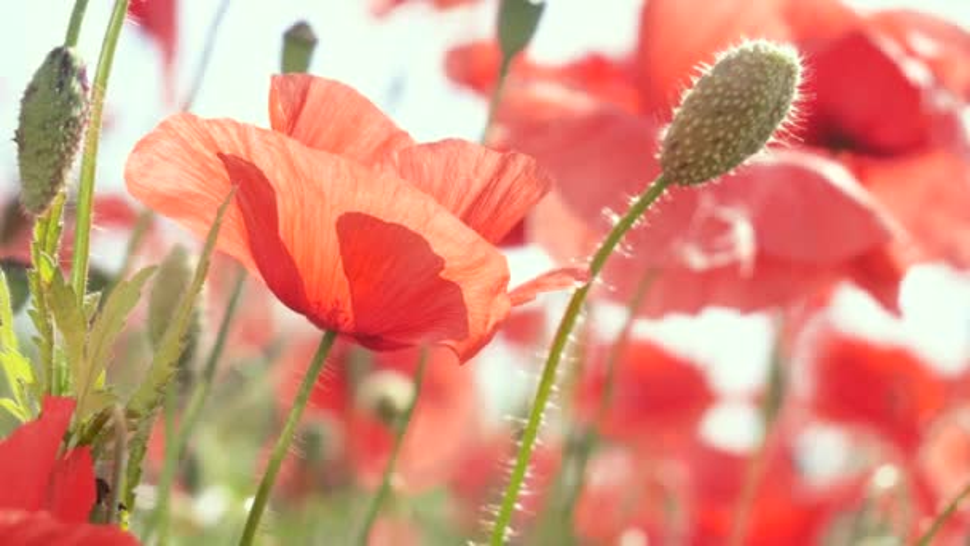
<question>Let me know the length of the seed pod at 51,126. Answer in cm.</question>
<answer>about 2.1cm</answer>
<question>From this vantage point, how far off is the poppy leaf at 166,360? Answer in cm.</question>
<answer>about 34.2cm</answer>
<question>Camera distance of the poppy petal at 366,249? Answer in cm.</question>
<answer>about 37.0cm</answer>
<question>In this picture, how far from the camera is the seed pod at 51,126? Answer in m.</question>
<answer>about 0.350m</answer>
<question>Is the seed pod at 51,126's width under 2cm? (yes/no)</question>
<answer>yes</answer>
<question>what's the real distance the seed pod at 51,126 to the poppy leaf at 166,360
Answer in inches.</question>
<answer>about 1.3in</answer>
